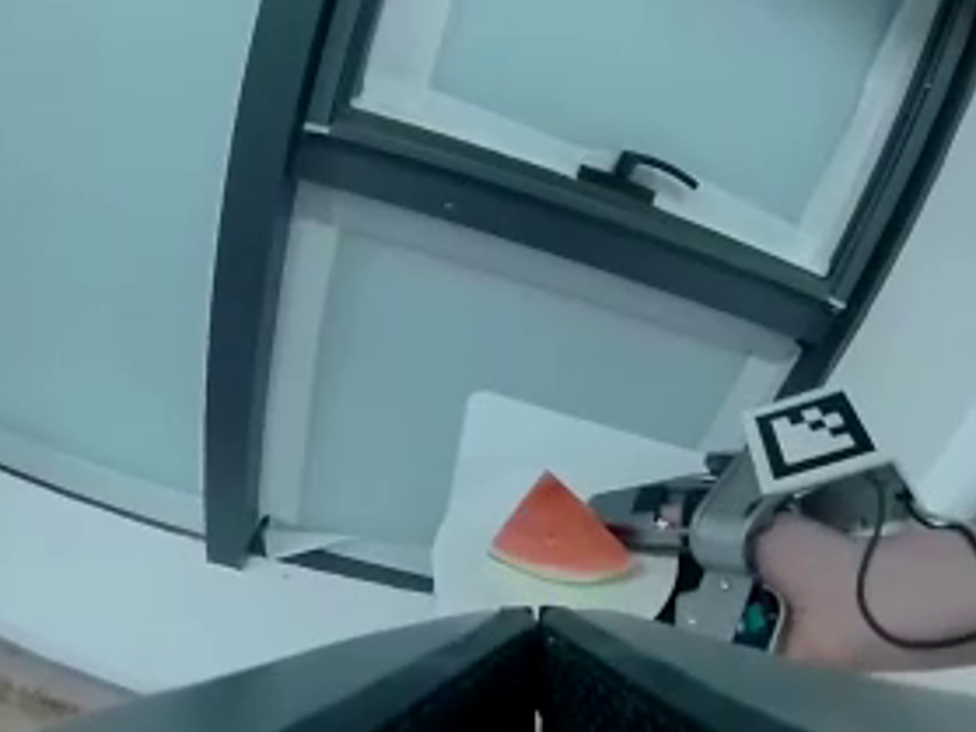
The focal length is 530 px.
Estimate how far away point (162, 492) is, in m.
0.933
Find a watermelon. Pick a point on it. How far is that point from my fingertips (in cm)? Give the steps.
Where the fingertips would meet: pixel (562, 583), depth ≈ 11.0 cm
Watermelon: pixel (557, 534), depth ≈ 29.3 cm
Ahead = object depth - fingertip depth = 29.3 - 11.0 = 18.3 cm
Right of the fingertips ≈ 1.0 cm
Down from the fingertips ≈ 5.8 cm
Total distance = √(ahead² + right² + down²) = √(18.3² + 1.0² + 5.8²) = 19.2 cm
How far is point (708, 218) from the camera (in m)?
0.756
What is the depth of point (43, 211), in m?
0.671
